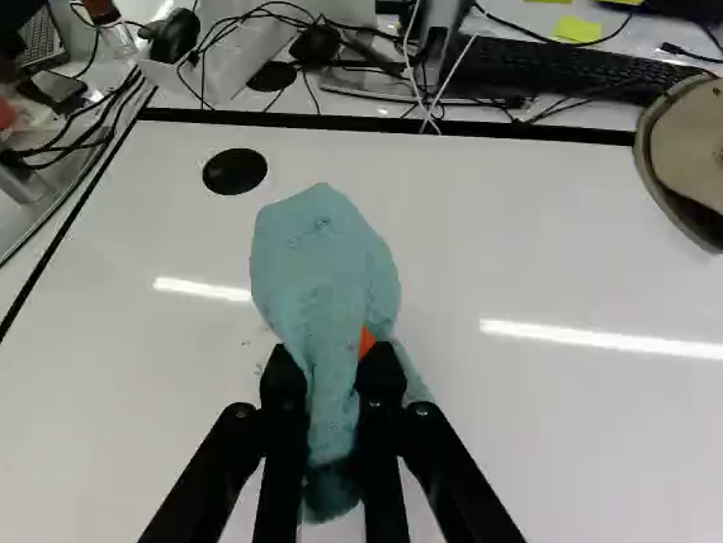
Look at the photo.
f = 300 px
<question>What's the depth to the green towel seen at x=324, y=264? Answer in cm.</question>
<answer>12.9 centimetres</answer>
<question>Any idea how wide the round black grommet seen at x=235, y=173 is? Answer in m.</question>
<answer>0.087 metres</answer>
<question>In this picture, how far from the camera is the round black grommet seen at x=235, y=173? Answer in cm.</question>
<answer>39.8 centimetres</answer>
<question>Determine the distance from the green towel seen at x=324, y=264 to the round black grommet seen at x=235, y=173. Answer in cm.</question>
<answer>32.4 centimetres</answer>
